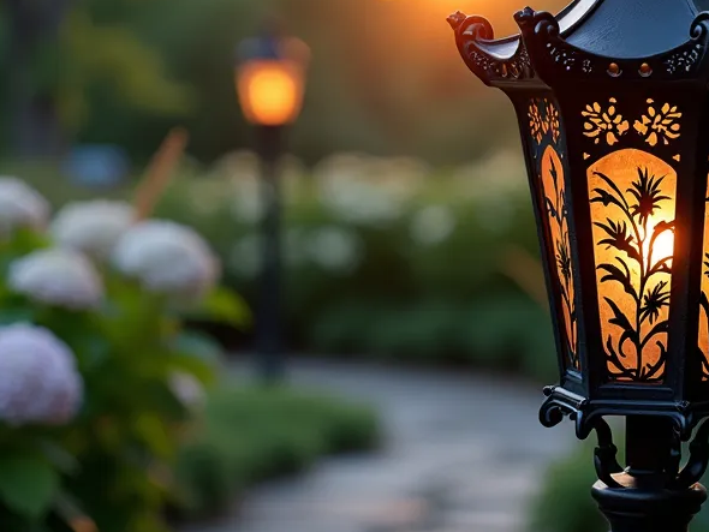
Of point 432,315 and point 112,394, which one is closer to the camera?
point 112,394

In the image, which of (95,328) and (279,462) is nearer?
(95,328)

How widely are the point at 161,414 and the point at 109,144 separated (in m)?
30.8

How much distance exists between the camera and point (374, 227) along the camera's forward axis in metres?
11.6

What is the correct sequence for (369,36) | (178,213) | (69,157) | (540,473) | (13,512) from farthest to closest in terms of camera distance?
(369,36) → (69,157) → (178,213) → (540,473) → (13,512)

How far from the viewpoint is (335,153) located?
111 ft

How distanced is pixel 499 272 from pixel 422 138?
2416 cm

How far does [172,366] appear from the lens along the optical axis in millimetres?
3652

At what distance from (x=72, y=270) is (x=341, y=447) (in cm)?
397

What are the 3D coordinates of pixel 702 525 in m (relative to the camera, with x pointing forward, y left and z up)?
(3.54, -0.91, -0.68)

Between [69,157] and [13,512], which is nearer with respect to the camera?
[13,512]

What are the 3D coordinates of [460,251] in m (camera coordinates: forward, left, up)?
(10.91, -0.85, 0.12)

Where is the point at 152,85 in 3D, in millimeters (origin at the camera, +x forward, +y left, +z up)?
(15097, 2219, 1982)

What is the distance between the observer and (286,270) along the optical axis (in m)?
11.5

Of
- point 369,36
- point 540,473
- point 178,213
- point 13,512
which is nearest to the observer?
point 13,512

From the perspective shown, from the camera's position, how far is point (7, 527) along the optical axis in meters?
3.04

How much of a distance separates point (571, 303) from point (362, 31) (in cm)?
3428

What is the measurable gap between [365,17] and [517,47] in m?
34.3

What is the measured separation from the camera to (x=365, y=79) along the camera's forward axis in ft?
116

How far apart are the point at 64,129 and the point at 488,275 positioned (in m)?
5.92

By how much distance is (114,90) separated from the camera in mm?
30817

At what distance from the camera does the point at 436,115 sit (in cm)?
3468

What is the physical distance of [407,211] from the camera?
11.6m
